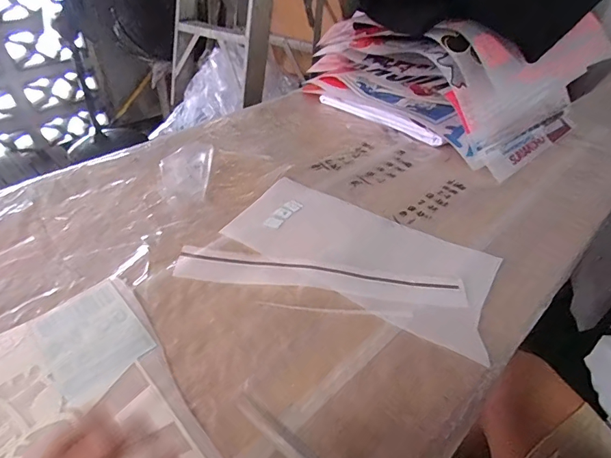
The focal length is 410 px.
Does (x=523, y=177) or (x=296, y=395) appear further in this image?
(x=523, y=177)

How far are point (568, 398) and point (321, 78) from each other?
59.8 centimetres

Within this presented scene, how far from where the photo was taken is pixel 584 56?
2.282 ft

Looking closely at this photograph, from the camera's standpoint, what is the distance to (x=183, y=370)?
33.7cm

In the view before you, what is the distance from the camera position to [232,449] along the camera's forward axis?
290 millimetres

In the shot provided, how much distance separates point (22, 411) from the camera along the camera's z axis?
30.5cm

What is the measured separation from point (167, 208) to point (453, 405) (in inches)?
14.73

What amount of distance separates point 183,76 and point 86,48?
2.715ft

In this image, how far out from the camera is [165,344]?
1.164 ft

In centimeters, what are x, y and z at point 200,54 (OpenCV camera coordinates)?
(-40.3, -66.8, 156.4)

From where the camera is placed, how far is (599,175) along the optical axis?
573 millimetres

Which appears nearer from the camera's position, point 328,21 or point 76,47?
point 328,21

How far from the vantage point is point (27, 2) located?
1.934m

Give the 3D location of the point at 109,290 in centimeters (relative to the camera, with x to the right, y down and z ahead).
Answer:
(-19.0, 5.9, 39.6)

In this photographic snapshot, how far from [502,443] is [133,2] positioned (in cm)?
231.5

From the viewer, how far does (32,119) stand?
87.77 inches

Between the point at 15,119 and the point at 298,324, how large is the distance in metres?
2.448

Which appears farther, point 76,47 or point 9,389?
point 76,47

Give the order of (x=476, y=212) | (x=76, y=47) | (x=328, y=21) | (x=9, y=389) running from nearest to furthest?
(x=9, y=389) < (x=476, y=212) < (x=328, y=21) < (x=76, y=47)

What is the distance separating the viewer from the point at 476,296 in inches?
15.33

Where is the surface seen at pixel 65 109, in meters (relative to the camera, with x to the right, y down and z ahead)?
(-1.340, -0.670, 2.284)

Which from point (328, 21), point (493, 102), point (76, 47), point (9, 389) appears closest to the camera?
point (9, 389)

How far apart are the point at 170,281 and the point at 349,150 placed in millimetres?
343
